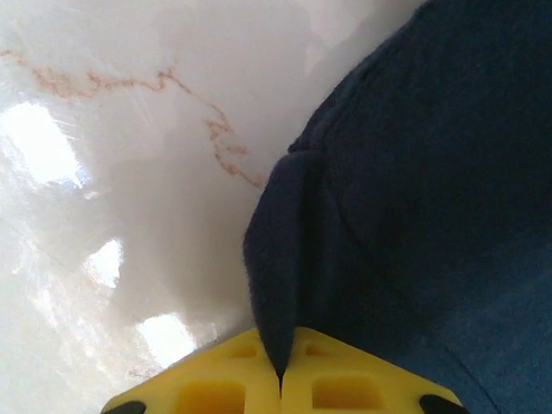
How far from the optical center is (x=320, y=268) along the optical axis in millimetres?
96

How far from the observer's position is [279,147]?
0.092m

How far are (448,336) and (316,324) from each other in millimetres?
33

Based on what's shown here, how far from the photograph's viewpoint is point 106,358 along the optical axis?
104mm

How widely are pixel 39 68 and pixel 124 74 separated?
16 millimetres

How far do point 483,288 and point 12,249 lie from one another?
105 mm

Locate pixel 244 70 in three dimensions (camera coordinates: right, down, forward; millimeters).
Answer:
(-6, -27, 86)

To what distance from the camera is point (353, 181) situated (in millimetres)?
93

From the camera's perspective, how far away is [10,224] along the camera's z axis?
91mm

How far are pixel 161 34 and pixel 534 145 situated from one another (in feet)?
0.265

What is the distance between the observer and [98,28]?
0.081 m

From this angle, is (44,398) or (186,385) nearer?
(186,385)

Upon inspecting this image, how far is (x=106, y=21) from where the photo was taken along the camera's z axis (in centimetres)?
8.1

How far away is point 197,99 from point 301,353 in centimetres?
5.2

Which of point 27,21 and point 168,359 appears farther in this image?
point 168,359

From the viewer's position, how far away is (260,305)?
88 millimetres

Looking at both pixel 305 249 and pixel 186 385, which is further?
pixel 305 249

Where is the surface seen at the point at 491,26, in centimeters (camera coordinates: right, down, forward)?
(4.3, -3.6, 8.5)

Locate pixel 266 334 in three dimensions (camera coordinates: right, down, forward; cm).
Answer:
(-0.2, 2.5, 8.7)

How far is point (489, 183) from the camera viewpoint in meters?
0.095
